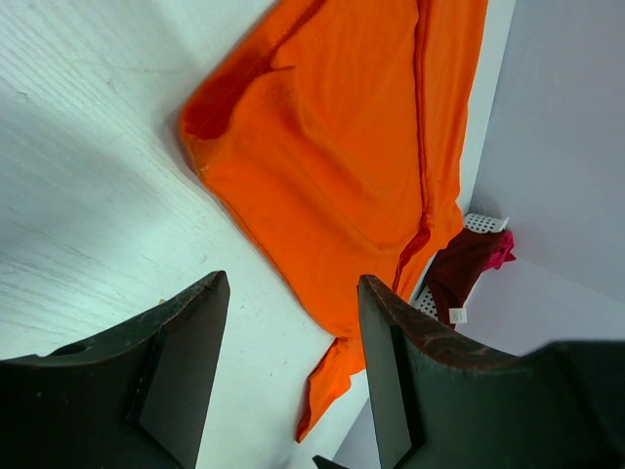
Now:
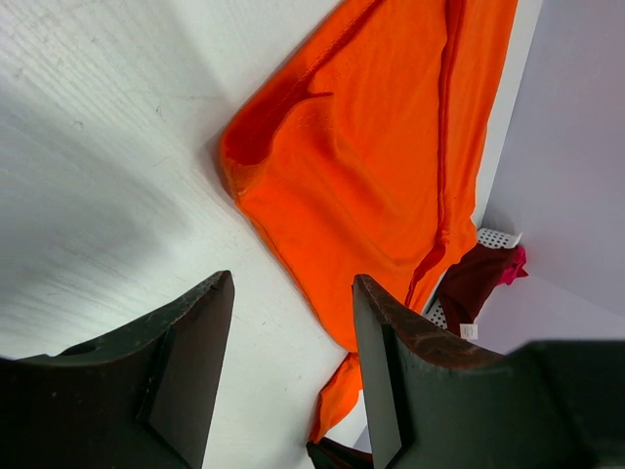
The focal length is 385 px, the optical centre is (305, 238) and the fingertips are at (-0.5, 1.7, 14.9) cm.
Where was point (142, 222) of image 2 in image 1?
[101, 199]
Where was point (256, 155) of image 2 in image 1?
[216, 130]
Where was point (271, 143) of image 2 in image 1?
[232, 117]
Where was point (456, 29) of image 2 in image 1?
[427, 7]
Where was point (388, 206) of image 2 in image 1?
[367, 189]
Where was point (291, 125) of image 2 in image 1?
[254, 101]
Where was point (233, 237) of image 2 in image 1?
[202, 218]
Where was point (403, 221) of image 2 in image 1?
[385, 204]
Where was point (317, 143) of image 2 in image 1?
[284, 120]
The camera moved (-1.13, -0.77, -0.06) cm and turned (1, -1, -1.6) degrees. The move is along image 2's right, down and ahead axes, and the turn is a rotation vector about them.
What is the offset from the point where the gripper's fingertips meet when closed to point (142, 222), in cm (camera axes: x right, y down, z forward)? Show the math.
In image 1: (101, 199)
Lens distortion: small
Without the rotation = (101, 199) rotated by (-1, 1, 1.6) degrees = (111, 201)
Parallax in x = 111 − 142 = -31 px
Pixels from centre = 111 − 305 = -194 px
Depth = (focal length × move right − pixels from centre × move ahead) / parallax = (385 × (-1.13) − (-194) × (-0.06)) / (-31) = (-435.05 − 11.64) / (-31) = -446.69 / (-31) = 14.4 cm
Right of the camera = (x − centre x) × depth / focal length = (142 − 305) × 14.4 / 385 = -6.1 cm
Down from the camera = (y − centre y) × depth / focal length = (222 − 238) × 14.4 / 385 = -0.6 cm
From the fingertips = (right, down, depth) − fingertips = (-6.1, -0.6, 14.4) − (-0.5, 1.7, 14.9) = (-5.6, -2.3, -0.5) cm
Between the fingers? no
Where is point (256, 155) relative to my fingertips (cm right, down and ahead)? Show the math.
In image 1: (216, 130)
Lens distortion: small
Without the rotation = (216, 130) rotated by (-1, 1, 1.6) degrees = (226, 135)
Parallax in x = 226 − 256 = -30 px
Pixels from centre = 226 − 305 = -79 px
Depth = (focal length × move right − pixels from centre × move ahead) / parallax = (385 × (-1.13) − (-79) × (-0.06)) / (-30) = (-435.05 − 4.74) / (-30) = -439.79 / (-30) = 14.7 cm
Right of the camera = (x − centre x) × depth / focal length = (256 − 305) × 14.7 / 385 = -1.9 cm
Down from the camera = (y − centre y) × depth / focal length = (155 − 238) × 14.7 / 385 = -3.2 cm
From the fingertips = (right, down, depth) − fingertips = (-1.9, -3.2, 14.7) − (-0.5, 1.7, 14.9) = (-1.4, -4.9, -0.2) cm
Between the fingers? no
